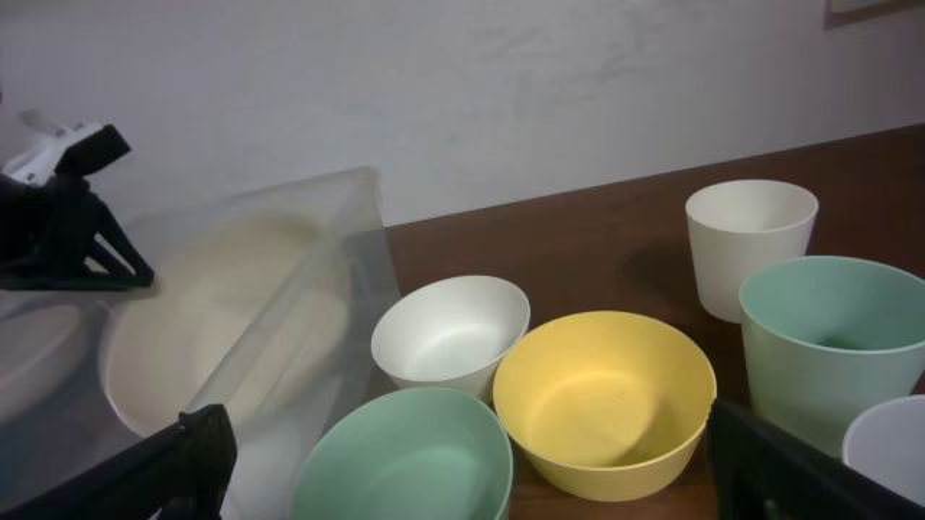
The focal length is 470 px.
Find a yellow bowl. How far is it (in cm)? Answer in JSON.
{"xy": [604, 380], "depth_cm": 31.7}
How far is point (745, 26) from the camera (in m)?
0.495
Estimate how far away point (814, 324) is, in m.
0.264
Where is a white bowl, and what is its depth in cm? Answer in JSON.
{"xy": [448, 332], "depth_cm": 40.2}
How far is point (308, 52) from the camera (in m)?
0.550
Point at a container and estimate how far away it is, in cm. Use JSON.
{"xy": [833, 308], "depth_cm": 25.5}
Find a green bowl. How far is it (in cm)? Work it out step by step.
Location: (409, 462)
Edge pixels: (311, 454), (510, 454)
Size in pixels = 510 − 311 = 199 px
Real size ≈ 11.4 cm
Depth = focal length × real size / size in pixels = 470 × 11.4 / 199 = 26.9 cm
